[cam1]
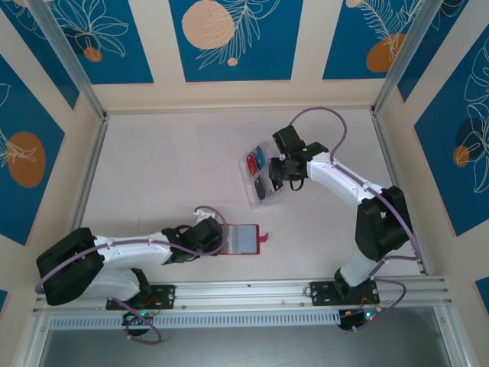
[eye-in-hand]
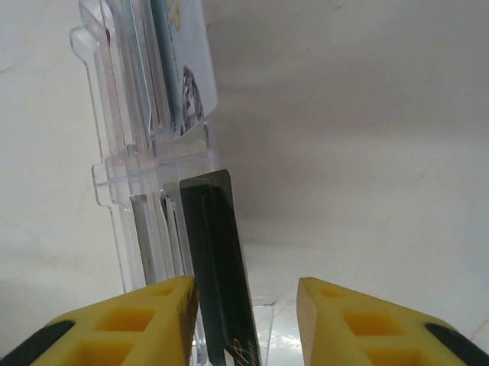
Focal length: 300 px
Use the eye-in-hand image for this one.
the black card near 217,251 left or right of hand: left
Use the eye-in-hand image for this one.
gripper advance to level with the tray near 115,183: 125 millimetres
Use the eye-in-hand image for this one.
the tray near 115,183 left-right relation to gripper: left
